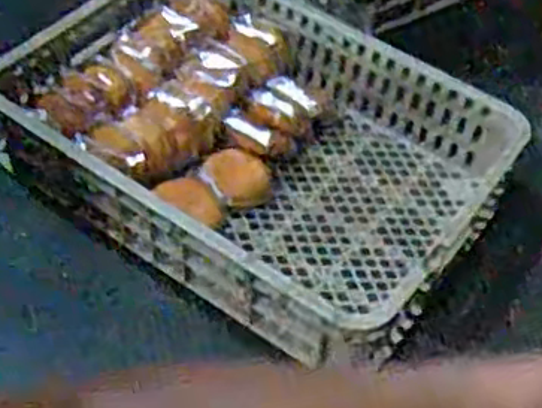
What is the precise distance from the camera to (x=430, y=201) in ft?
4.091

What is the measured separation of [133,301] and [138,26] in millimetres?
394

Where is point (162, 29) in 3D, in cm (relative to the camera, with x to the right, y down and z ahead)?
(-15.6, -24.9, 131.8)

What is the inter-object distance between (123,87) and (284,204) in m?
0.278

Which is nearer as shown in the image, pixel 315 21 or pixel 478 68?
pixel 315 21

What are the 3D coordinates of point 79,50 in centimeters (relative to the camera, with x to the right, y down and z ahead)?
(-26.8, -21.6, 129.8)

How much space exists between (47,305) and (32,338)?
49 mm

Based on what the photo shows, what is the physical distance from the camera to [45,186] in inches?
45.10

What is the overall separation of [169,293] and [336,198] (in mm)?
259

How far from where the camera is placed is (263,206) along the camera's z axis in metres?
1.207

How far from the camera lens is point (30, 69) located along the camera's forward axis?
1.183 meters

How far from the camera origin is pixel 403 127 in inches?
52.25

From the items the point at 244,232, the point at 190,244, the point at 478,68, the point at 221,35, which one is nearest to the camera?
the point at 190,244

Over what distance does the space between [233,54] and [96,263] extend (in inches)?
14.69

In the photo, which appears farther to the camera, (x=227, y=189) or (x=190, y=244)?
(x=227, y=189)

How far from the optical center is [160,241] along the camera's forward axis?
3.589 feet

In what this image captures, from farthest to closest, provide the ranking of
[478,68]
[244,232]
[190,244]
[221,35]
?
[478,68], [221,35], [244,232], [190,244]

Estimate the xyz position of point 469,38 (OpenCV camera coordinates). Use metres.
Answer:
(0.355, -0.296, 1.635)

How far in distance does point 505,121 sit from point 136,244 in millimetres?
507

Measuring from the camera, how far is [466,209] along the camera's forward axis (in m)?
1.187

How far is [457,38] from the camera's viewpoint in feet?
5.373

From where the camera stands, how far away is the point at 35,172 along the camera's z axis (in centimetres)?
114.1

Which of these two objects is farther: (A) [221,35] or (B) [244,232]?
(A) [221,35]
